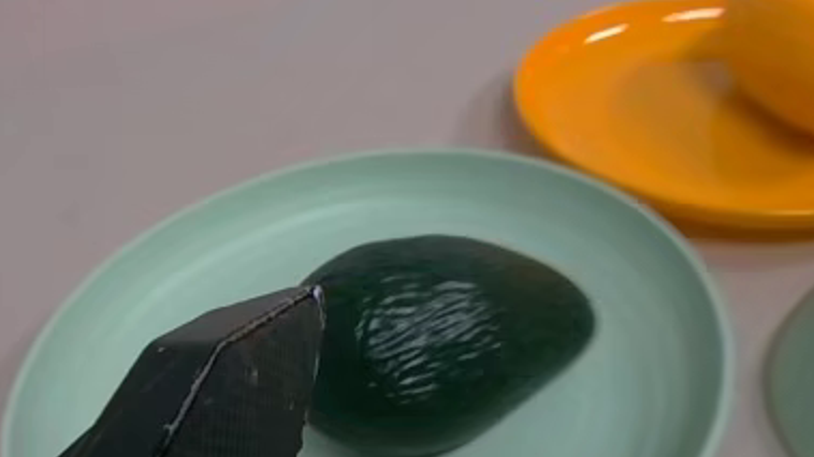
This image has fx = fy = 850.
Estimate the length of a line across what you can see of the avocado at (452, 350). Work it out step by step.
Actual span ≈ 5.5 cm
Opposite edges: (451, 236), (454, 449)
Apparent span = √((454 − 451)² + (449 − 236)²) = 213 px
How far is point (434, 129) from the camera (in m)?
0.346
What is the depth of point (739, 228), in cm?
27.8
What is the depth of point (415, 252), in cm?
21.6
